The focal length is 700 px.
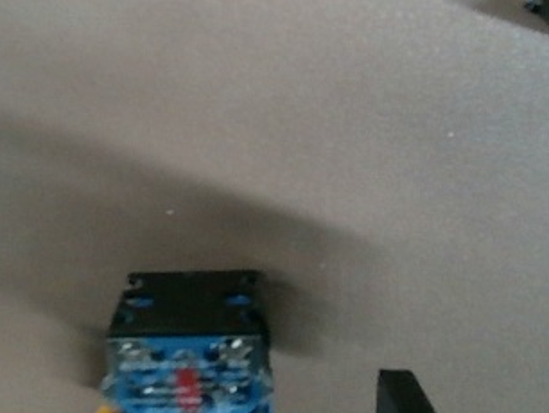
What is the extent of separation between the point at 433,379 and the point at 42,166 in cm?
11.3

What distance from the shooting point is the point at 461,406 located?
19.1cm

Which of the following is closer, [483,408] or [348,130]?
[348,130]

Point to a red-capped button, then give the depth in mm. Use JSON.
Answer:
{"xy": [185, 376], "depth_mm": 152}

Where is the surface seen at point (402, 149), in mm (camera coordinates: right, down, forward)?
(29, -13, 162)

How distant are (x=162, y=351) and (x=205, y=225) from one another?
33 mm

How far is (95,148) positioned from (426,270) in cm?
8.5

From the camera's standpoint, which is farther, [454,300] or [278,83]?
[454,300]

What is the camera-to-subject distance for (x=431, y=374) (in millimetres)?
187

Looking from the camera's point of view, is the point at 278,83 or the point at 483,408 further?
the point at 483,408

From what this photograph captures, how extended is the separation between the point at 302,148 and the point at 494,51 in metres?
0.047

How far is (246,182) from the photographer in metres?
0.164

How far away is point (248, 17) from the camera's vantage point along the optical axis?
148 millimetres

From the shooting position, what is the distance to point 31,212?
16.5 centimetres

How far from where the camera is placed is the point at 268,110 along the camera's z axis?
6.18 inches

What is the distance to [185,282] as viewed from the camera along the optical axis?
6.58 inches

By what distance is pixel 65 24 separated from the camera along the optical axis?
0.147m

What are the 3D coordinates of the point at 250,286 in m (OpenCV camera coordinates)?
(-0.006, 0.018, 0.166)
